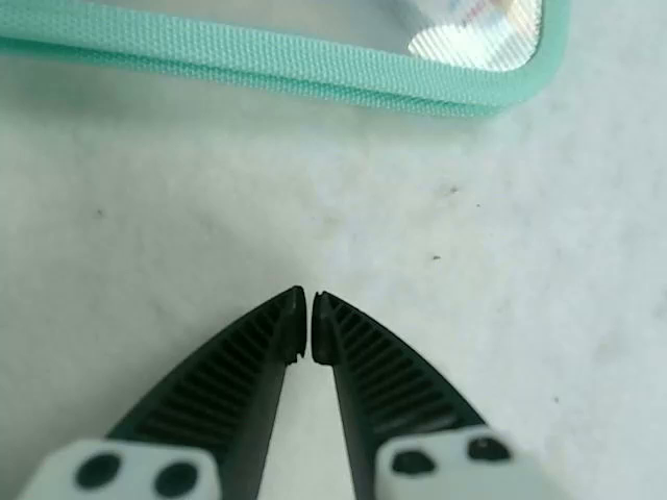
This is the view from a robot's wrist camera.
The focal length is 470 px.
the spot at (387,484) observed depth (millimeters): 75
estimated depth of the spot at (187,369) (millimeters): 103
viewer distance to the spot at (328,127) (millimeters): 157
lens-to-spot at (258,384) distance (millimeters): 101
